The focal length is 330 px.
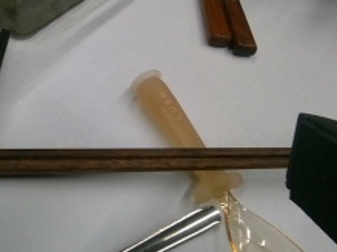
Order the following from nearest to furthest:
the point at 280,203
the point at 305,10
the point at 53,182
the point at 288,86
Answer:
the point at 53,182 → the point at 280,203 → the point at 288,86 → the point at 305,10

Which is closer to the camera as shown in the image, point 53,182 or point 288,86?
point 53,182

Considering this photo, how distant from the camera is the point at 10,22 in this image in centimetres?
20.4

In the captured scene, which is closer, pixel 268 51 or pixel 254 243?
pixel 254 243

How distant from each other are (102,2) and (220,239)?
0.195 metres

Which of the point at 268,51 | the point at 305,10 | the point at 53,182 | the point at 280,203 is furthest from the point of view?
the point at 305,10

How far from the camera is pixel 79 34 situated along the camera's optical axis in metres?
0.230

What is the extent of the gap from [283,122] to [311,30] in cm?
11.5

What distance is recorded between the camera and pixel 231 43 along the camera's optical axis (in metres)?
0.250

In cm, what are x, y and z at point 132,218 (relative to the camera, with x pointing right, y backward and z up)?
(-1.7, -16.0, -4.4)

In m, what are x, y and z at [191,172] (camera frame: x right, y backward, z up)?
(0.011, -0.182, -0.024)

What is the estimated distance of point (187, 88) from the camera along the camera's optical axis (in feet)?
0.722

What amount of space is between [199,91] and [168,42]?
0.049 meters

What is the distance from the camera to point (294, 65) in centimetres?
25.9

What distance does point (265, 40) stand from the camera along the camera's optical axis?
271 mm

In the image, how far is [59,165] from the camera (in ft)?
0.503

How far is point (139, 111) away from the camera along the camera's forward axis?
20.0 centimetres

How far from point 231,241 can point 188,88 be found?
0.319 feet

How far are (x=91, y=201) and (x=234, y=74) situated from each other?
0.441ft

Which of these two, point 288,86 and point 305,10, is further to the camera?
point 305,10

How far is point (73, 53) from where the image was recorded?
0.712 feet

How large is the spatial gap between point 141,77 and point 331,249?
0.437 feet

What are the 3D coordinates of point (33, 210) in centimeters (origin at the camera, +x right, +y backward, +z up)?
(-6.3, -15.0, -3.9)
